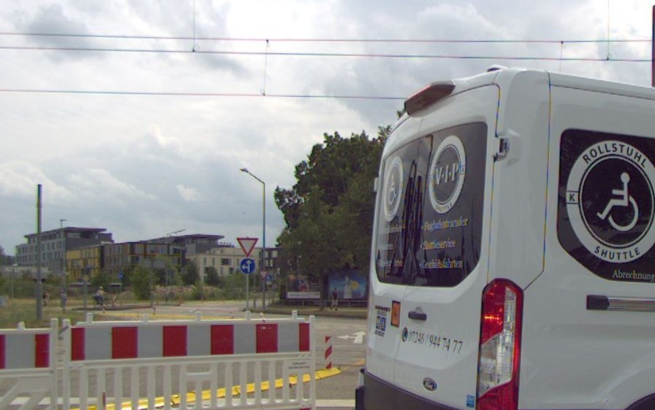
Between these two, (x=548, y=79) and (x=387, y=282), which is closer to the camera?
(x=548, y=79)

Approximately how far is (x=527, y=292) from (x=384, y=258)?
0.85 meters

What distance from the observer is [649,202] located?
347 cm

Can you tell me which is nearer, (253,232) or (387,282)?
(387,282)

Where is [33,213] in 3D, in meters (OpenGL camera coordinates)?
(-8.81, -0.31, -23.18)

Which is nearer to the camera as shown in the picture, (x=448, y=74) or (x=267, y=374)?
(x=448, y=74)

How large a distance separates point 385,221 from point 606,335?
4.27ft

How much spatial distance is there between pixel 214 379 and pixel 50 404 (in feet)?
6.58

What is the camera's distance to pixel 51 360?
11.7 m

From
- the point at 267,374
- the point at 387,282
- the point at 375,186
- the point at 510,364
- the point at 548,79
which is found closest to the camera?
the point at 510,364

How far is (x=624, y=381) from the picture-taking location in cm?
337

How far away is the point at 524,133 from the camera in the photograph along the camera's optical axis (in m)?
3.34

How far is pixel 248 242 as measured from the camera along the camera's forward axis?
28.3 m

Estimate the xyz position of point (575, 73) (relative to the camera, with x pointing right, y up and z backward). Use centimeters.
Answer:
(121, 62, -349)

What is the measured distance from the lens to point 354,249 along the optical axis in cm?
447

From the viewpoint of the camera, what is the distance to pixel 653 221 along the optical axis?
11.8 feet

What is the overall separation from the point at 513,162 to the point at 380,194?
3.18 feet

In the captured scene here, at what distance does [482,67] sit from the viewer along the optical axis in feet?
11.0

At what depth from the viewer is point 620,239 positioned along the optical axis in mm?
3303

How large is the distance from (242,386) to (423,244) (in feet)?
18.5

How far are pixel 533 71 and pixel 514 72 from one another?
0.10 m

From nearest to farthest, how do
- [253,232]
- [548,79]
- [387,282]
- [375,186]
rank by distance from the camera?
1. [548,79]
2. [387,282]
3. [375,186]
4. [253,232]

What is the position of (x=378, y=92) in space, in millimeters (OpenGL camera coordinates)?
(306, 627, -4293)
